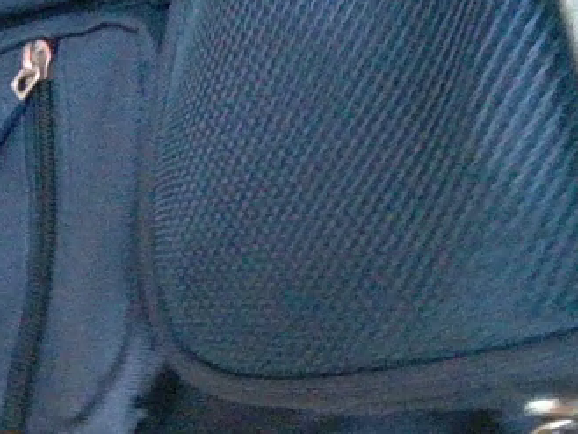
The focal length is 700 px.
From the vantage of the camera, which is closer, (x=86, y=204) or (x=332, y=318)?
(x=332, y=318)

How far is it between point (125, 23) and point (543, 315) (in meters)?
0.139

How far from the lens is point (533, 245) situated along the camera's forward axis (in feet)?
0.310

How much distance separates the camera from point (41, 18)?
20.6 centimetres

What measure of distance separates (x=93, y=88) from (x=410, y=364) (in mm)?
124

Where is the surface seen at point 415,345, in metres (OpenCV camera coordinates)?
(0.018, 0.018, 0.100)

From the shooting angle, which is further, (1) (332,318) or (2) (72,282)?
(2) (72,282)

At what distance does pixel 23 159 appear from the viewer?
19.0 centimetres

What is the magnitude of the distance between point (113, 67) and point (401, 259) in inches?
4.46

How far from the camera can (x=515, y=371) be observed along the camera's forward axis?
0.093 metres

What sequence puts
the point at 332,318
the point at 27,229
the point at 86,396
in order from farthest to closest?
the point at 27,229 > the point at 86,396 > the point at 332,318

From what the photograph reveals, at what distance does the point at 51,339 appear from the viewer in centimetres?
16.6

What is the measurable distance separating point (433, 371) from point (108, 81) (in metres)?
0.125

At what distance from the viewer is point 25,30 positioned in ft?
0.665

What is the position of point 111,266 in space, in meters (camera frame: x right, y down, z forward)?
(-0.042, 0.012, 0.163)

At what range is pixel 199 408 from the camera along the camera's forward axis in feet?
0.487

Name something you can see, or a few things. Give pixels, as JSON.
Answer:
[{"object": "mesh side pocket", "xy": [376, 115]}]

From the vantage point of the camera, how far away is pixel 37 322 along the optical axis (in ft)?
0.557
